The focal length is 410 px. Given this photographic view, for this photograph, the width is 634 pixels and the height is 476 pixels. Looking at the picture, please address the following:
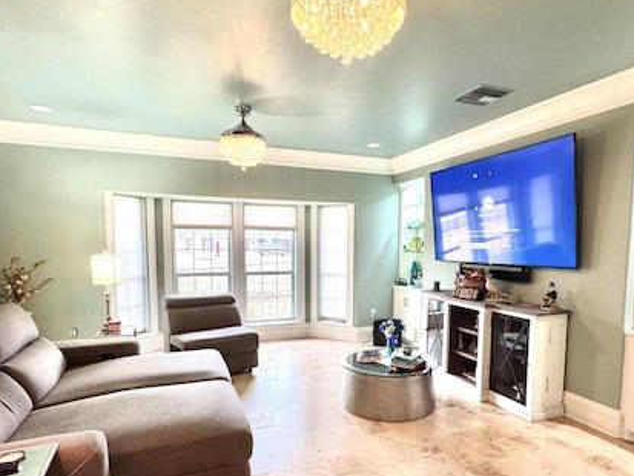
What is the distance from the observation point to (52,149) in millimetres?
4683

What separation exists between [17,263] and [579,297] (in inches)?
215

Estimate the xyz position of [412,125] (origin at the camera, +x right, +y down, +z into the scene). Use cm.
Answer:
(97, -111, 425)

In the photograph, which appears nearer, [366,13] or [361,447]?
[366,13]

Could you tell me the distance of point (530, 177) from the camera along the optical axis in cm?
359

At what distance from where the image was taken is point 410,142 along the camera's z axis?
4990mm

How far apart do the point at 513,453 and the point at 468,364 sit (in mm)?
1463

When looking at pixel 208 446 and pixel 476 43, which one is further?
pixel 476 43

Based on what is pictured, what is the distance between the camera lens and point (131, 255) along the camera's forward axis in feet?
17.4

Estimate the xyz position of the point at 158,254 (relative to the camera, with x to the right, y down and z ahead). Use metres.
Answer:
(-2.08, 0.25, 5.55)

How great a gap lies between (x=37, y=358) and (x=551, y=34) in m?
3.79

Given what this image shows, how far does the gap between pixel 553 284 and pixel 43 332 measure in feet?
17.2

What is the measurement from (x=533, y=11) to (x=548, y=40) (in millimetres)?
402

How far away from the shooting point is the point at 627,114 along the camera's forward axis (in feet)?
9.95

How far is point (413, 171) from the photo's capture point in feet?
18.6

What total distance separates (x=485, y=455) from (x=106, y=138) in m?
4.87

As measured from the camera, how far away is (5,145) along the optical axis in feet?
14.8

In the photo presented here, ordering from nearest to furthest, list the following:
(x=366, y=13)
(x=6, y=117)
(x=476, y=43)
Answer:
(x=366, y=13) < (x=476, y=43) < (x=6, y=117)

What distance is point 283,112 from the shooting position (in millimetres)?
3922

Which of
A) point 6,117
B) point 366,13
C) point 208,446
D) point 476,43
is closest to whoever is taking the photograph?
point 366,13

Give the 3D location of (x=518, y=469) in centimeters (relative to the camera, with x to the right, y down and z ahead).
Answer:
(131, 150, 249)

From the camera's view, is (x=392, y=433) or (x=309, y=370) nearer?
(x=392, y=433)

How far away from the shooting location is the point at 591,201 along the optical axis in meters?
3.25
